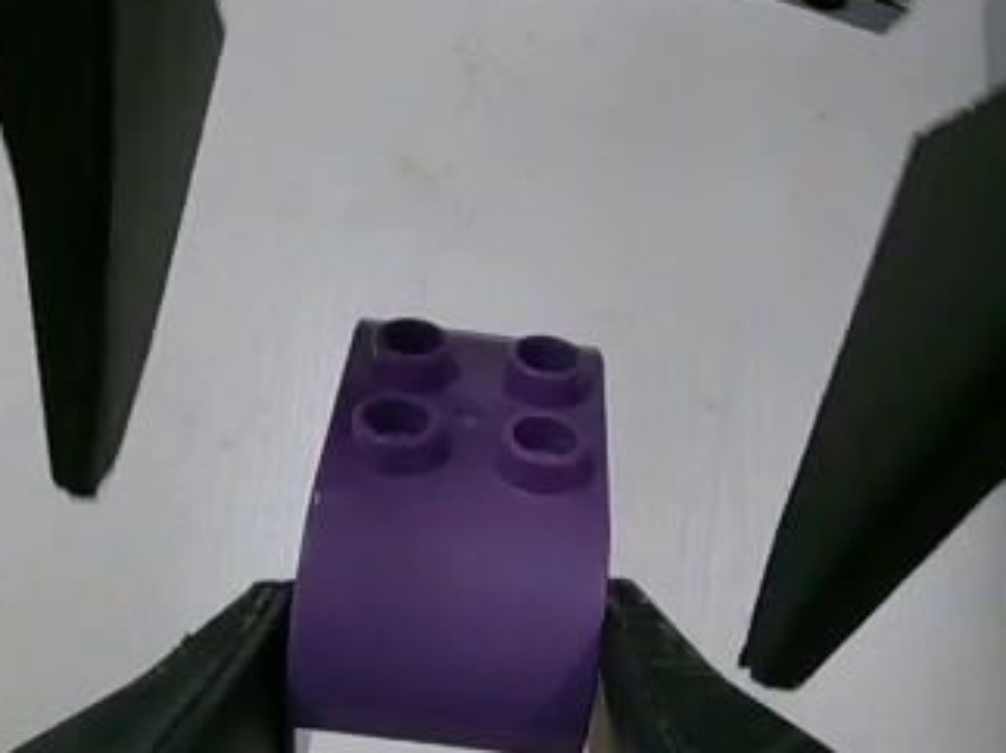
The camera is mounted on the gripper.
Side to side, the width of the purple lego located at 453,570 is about 0.032 m.
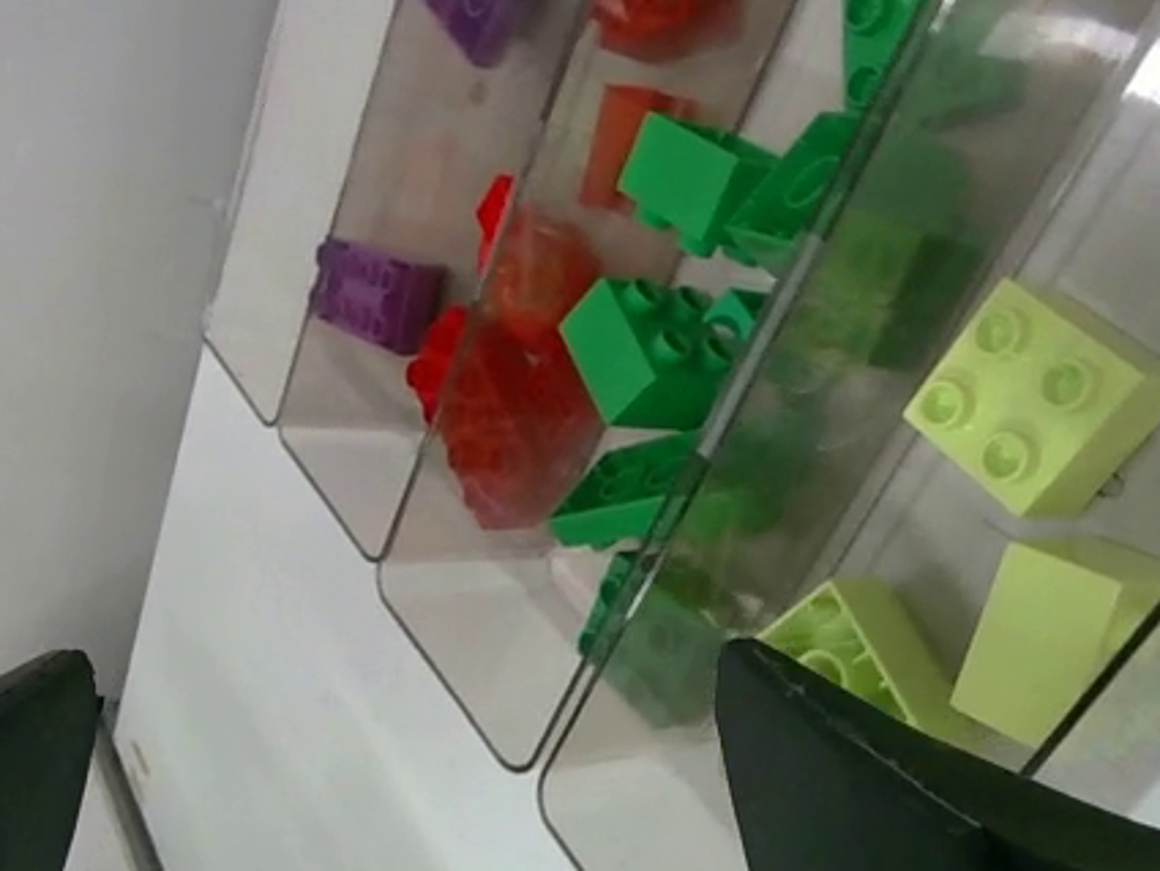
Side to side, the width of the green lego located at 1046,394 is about 0.034 m.
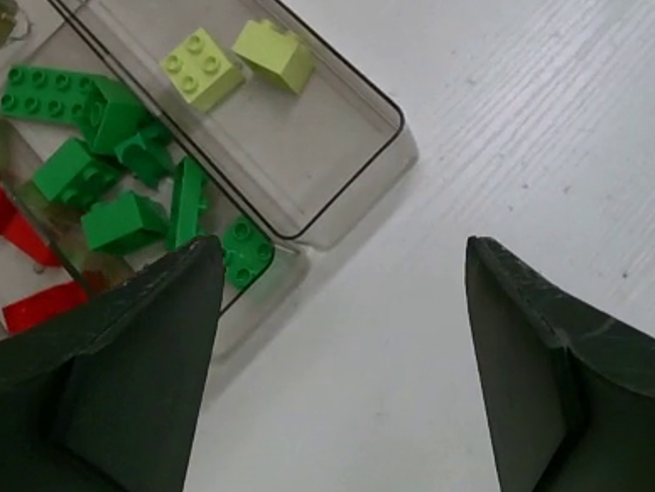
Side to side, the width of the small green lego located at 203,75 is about 0.037 m.
